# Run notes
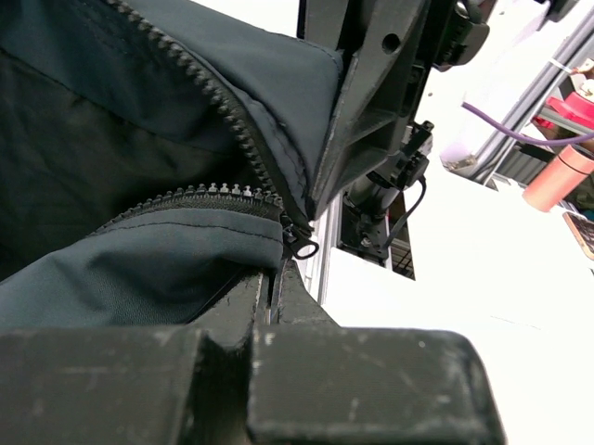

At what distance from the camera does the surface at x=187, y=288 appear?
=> About 12.1 centimeters
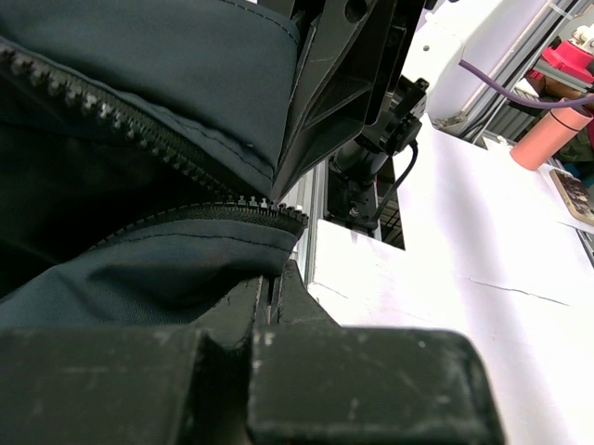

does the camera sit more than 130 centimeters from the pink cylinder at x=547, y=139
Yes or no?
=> No
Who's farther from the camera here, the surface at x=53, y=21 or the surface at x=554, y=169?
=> The surface at x=554, y=169
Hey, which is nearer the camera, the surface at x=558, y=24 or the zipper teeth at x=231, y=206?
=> The zipper teeth at x=231, y=206
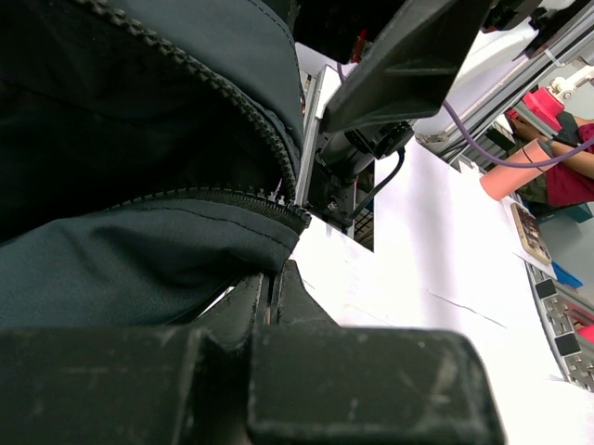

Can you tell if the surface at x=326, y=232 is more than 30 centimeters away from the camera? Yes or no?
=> Yes
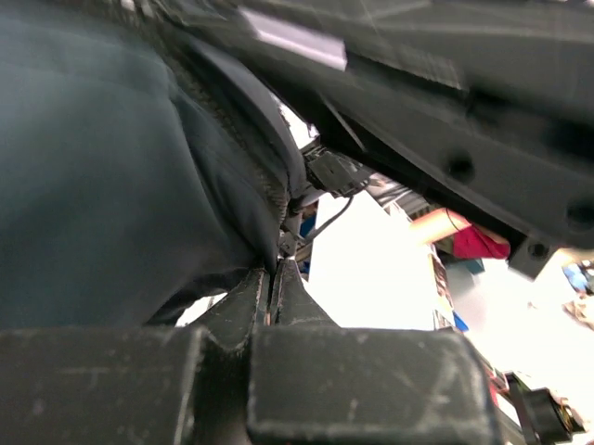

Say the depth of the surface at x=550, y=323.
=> About 211.5 centimeters
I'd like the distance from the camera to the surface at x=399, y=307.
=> About 67.4 centimeters
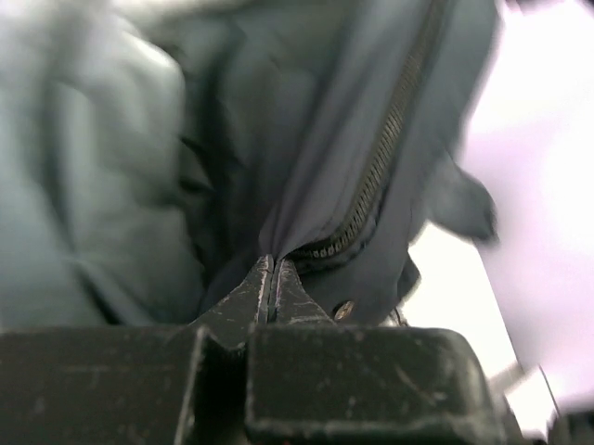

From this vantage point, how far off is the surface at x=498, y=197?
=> About 74.8 centimeters
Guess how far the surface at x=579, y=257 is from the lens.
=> About 64.4 centimeters
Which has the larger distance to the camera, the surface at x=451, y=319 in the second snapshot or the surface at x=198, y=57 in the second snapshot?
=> The surface at x=451, y=319 in the second snapshot
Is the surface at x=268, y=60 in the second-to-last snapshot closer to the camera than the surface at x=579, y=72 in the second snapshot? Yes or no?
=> Yes
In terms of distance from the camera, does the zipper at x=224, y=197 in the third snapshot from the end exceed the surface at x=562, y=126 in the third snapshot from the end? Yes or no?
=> No
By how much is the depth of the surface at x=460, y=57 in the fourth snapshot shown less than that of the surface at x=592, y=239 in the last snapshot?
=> 54.9 centimeters
